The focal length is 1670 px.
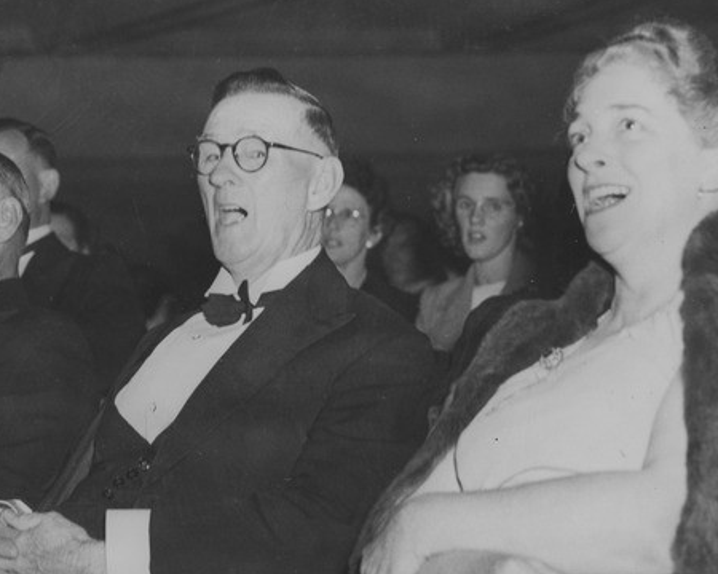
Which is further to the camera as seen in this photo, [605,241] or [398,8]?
[398,8]

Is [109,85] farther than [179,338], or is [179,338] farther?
[109,85]

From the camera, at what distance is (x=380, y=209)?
4.74 metres

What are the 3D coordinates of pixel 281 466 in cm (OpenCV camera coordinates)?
(-10, 24, 225)

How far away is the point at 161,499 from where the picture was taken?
2220 millimetres

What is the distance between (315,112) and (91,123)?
6372mm

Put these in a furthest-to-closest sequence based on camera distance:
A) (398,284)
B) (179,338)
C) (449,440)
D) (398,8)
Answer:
(398,8) → (398,284) → (179,338) → (449,440)

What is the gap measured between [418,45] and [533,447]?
24.0 feet

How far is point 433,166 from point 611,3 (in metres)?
1.26

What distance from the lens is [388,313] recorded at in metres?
2.37

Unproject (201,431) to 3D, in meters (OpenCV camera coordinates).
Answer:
(-0.21, 0.20, 2.27)

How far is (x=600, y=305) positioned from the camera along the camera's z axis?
2.07 meters

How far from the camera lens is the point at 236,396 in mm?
2284

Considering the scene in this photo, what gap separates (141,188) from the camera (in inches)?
333

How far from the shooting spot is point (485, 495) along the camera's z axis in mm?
1795

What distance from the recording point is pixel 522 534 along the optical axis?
5.75ft

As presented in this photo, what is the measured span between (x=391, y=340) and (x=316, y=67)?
6.75m

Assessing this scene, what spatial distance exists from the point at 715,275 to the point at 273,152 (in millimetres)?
837

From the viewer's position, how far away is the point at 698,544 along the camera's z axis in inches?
66.1

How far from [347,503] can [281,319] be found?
299 mm

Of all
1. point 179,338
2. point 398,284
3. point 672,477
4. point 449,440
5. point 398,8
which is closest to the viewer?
point 672,477

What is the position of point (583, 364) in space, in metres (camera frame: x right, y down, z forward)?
(0.26, 0.09, 1.94)
